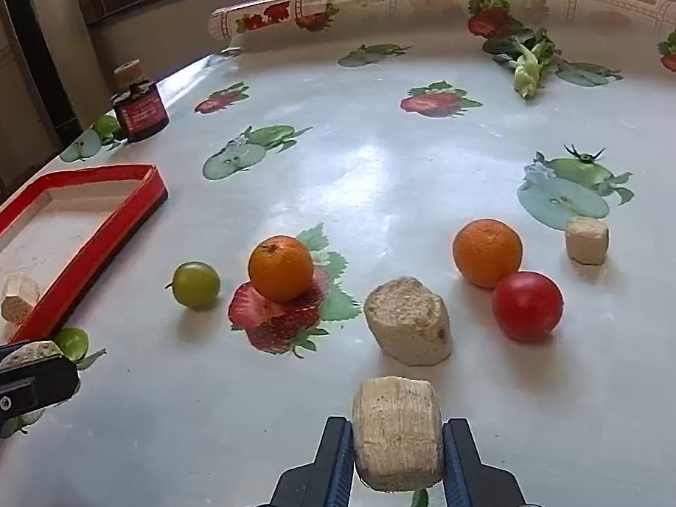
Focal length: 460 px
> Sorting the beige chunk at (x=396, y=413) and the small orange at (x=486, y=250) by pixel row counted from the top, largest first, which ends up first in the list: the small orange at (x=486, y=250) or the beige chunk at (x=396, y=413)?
the beige chunk
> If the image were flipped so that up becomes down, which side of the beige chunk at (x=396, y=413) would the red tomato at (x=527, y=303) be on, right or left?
right
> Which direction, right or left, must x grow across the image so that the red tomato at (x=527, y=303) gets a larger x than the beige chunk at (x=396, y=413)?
right
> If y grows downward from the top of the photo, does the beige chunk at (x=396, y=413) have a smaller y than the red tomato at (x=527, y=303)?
no
